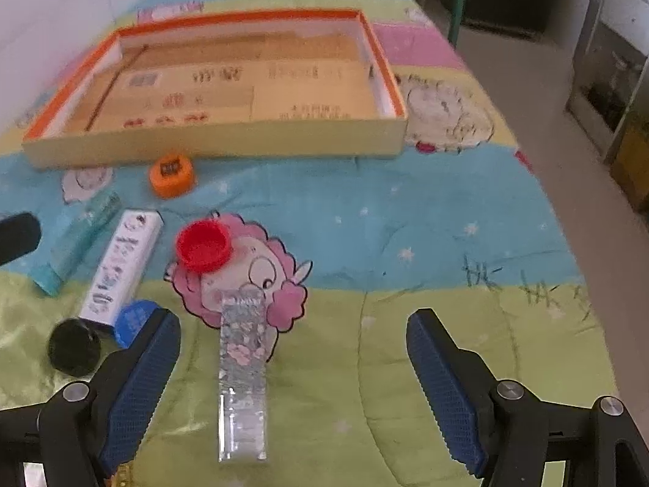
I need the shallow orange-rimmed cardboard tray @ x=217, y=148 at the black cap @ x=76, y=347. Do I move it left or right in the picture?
Left.

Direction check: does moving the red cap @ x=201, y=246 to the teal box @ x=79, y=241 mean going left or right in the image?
Left.

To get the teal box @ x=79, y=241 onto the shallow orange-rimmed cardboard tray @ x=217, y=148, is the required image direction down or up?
Up.

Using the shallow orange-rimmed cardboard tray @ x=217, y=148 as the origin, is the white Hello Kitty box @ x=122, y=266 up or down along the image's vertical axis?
Down.

